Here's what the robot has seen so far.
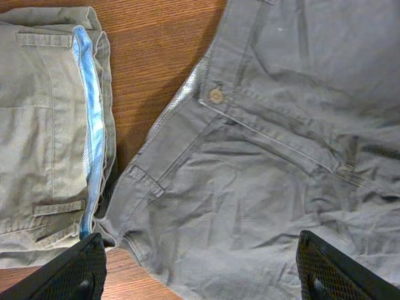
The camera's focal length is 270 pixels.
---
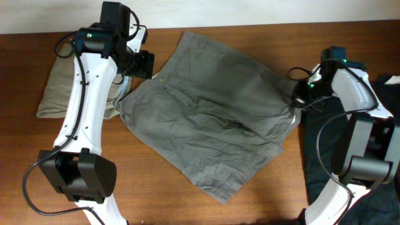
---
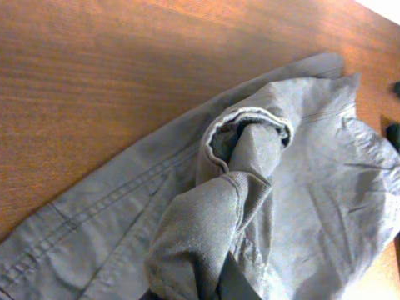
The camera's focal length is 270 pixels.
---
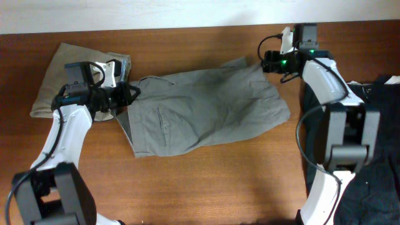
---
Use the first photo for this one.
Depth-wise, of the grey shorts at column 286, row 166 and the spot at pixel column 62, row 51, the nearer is the spot at pixel column 62, row 51.
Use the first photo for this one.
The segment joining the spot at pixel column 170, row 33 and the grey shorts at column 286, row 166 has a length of 19.9 centimetres.
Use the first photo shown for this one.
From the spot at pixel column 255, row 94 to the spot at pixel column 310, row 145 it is 8.6 centimetres.
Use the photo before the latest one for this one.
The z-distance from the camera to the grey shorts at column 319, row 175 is 34.9 centimetres.
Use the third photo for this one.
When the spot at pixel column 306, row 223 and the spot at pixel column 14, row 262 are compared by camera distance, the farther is the spot at pixel column 306, row 223.
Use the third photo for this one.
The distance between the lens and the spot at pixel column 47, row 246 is 18.5 centimetres.
